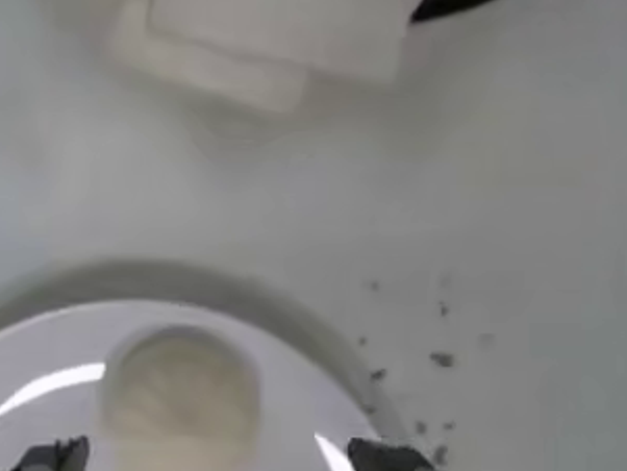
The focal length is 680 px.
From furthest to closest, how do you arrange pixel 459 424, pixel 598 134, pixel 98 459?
1. pixel 598 134
2. pixel 459 424
3. pixel 98 459

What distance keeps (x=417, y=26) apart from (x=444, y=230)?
12.1 cm

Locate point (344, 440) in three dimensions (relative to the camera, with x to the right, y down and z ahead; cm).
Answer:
(1.6, 11.0, 36.8)

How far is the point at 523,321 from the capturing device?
1.364ft

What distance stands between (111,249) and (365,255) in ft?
0.464

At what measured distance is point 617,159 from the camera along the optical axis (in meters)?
0.449

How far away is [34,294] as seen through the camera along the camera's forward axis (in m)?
0.339

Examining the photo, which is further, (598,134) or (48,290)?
(598,134)

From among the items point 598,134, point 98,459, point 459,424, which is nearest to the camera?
point 98,459

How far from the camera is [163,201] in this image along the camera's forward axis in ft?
1.202

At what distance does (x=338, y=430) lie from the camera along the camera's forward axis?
0.368 meters

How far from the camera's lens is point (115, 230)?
0.357m

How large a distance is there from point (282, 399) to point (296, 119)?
0.155 meters

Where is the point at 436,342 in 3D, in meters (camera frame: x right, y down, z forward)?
(0.067, 0.061, 0.399)

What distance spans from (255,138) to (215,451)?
6.78 inches

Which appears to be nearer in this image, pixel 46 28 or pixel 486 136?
pixel 46 28

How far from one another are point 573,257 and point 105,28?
0.299 m

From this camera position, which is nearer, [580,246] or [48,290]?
[48,290]

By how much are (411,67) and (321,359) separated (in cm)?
17.7

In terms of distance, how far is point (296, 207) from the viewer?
0.387m

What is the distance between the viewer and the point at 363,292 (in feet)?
1.283

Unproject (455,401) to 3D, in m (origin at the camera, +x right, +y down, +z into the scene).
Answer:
(0.077, 0.094, 0.397)

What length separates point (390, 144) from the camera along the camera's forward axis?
0.409 meters
